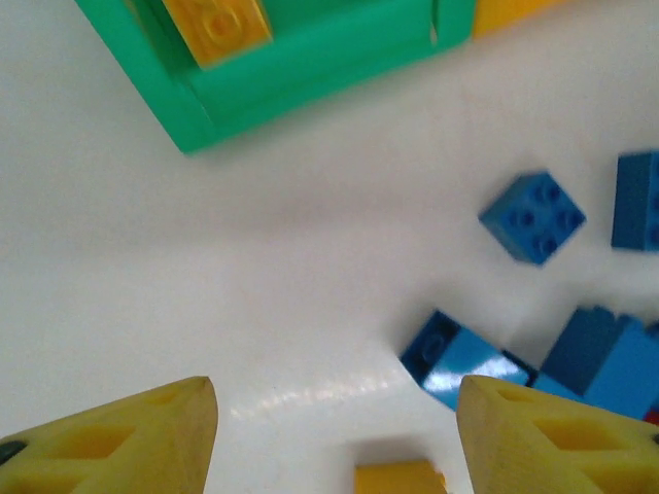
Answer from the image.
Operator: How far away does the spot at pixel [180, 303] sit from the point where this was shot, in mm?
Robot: Approximately 184 millimeters
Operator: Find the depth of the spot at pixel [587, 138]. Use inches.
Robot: Approximately 7.8 inches
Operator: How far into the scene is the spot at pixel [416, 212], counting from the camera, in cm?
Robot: Approximately 19.2 centimeters
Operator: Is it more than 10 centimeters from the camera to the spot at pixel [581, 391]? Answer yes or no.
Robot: Yes
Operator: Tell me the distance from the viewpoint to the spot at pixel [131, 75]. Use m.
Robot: Approximately 0.121 meters
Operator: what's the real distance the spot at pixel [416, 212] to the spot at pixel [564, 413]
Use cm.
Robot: Approximately 13.0 centimeters
